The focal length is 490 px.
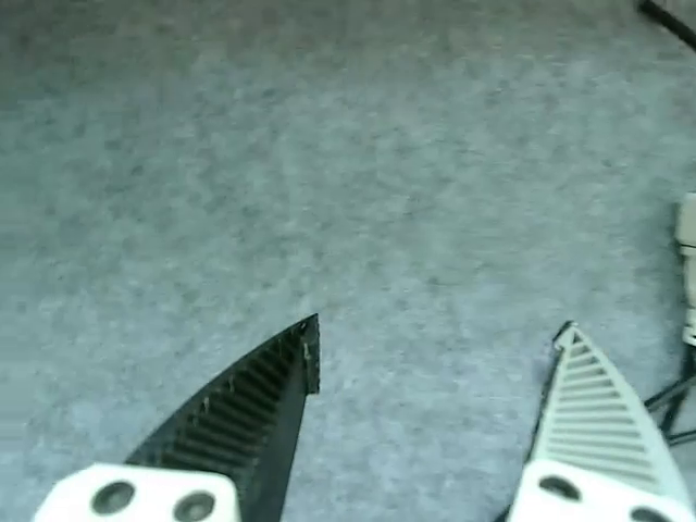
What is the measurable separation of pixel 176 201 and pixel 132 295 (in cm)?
4.5

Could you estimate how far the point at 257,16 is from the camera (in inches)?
8.54

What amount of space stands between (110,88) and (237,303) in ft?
0.366

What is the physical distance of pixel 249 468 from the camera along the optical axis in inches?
3.28

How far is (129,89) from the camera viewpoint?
218 millimetres

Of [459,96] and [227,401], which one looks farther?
[459,96]

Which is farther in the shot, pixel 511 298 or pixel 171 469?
pixel 511 298

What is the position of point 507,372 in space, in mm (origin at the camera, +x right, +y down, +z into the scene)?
(65, 46, 202)

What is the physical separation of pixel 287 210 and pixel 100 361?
0.104 meters

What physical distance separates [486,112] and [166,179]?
0.140m

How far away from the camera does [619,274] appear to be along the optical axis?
7.93 inches

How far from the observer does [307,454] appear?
20.6 cm

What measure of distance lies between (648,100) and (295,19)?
0.154m

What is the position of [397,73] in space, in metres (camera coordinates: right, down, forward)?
(0.021, -0.081, 0.211)

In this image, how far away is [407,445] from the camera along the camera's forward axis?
203 mm

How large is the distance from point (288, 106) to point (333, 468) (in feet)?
0.508

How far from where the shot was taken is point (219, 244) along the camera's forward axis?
211mm

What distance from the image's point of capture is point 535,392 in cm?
20.1

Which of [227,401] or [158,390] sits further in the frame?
[158,390]

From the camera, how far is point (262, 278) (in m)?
0.210

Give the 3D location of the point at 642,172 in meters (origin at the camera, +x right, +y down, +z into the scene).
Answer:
(0.122, -0.037, 0.204)
